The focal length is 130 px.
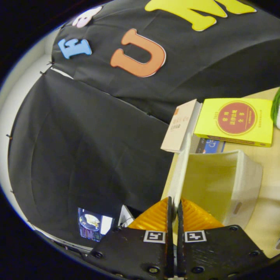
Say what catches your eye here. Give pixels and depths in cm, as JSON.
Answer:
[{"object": "storage box", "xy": [236, 183], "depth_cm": 15.9}]

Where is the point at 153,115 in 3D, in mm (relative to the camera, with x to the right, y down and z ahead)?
(93, -216, 943)

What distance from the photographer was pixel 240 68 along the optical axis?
0.962 ft

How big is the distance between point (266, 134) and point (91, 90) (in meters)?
1.11

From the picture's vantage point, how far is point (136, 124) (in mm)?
958

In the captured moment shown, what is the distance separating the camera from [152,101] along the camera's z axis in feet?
2.62

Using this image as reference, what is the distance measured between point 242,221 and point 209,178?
0.666 ft

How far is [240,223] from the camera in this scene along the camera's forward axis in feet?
0.47

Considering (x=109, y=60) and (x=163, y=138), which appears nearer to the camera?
(x=109, y=60)

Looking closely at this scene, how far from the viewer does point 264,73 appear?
0.731ft

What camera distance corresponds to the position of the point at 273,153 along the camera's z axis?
0.632 feet

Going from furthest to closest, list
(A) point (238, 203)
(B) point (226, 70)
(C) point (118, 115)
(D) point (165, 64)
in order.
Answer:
(C) point (118, 115)
(D) point (165, 64)
(B) point (226, 70)
(A) point (238, 203)

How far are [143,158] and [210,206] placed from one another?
72.6cm

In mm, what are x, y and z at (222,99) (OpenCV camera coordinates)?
(283, -173, 355)

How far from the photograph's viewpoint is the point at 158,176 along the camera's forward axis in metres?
1.01

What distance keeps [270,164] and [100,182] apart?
1.09 m

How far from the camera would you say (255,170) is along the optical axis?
0.18 meters

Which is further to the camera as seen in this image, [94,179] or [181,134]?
[94,179]
